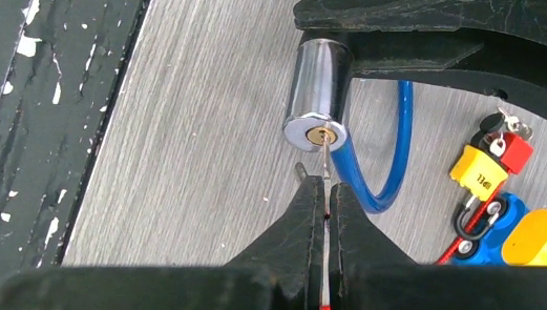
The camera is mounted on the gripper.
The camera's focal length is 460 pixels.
[INFO] sensor-to-surface at (7, 45) distance: 12.1 inches
[INFO] the surface at (176, 190) depth (from camera): 14.1 inches
[INFO] deeper of the surface at (385, 48) and the surface at (296, 276): the surface at (385, 48)
[INFO] depth at the surface at (397, 174): 14.3 inches
[INFO] camera depth of the surface at (261, 185): 14.7 inches
[INFO] distance from camera to the surface at (535, 217): 15.6 inches
